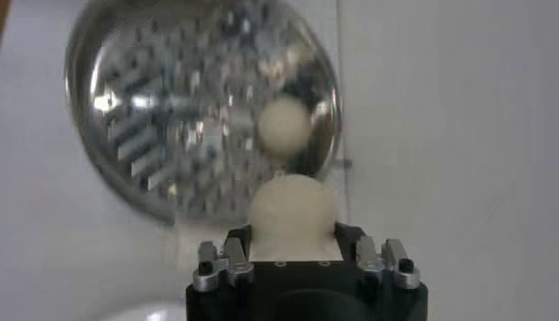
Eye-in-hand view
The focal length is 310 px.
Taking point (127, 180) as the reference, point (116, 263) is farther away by 106 mm.
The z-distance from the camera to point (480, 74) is 413 mm.
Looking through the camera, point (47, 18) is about 462 mm away.
